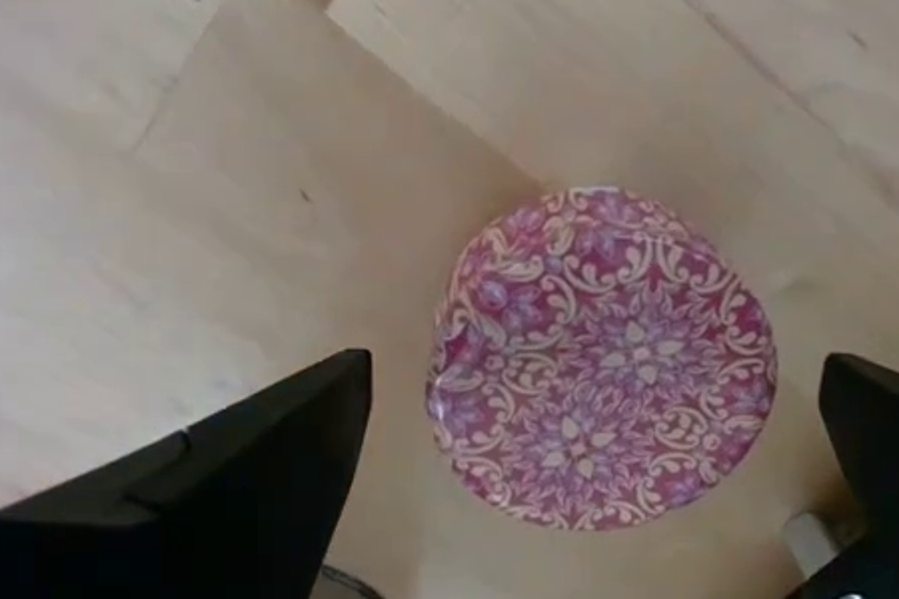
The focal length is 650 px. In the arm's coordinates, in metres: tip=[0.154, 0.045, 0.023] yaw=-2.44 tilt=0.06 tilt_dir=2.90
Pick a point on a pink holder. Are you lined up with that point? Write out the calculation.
Pink holder: pixel (602, 358)
Spot straight below the gripper: (606, 382)
Error right in the picture ≈ -0.002 m
Error up in the picture ≈ 0.008 m
Picture right, in the arm's axes = (cos(yaw), sin(yaw)) = (cos(-2.44), sin(-2.44)) = (-0.764, -0.645)
Picture up, in the arm's axes = (-sin(yaw), cos(yaw)) = (0.645, -0.764)
Move = error right × picture right + error up × picture up = -0.002 × (-0.764, -0.645) + 0.008 × (0.645, -0.764) = (0.007, -0.005) m
New position = tip + move = (0.154, 0.045) + (0.007, -0.005) = (0.161, 0.040) m
Length of the move = √(0.007² + (-0.005)²) = 0.009 m
Lined up (within 0.02 m)? 0.009 < 0.02, so yes
